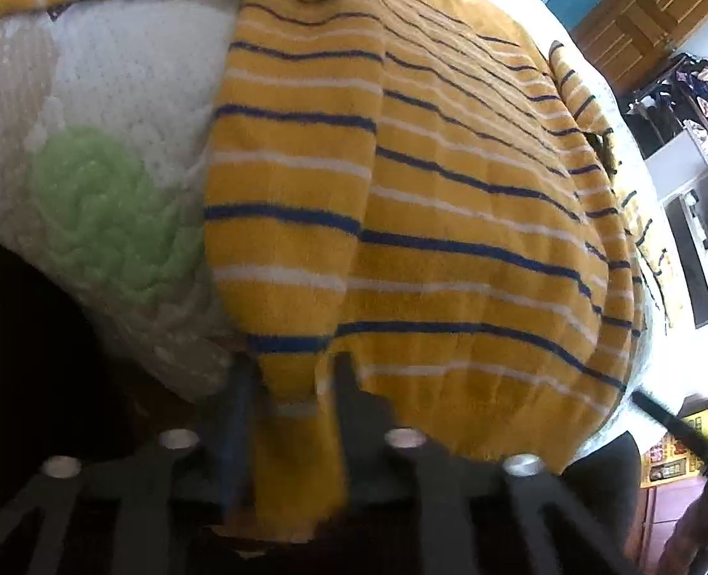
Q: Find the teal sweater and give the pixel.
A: no teal sweater visible
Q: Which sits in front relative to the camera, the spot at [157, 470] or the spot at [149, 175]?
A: the spot at [157, 470]
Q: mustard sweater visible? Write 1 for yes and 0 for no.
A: 1
